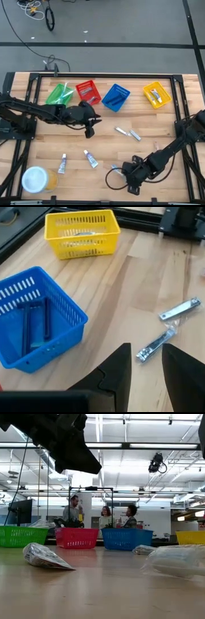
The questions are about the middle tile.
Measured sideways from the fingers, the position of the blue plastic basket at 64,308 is eleven centimetres left.
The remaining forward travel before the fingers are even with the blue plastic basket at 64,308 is twenty centimetres.
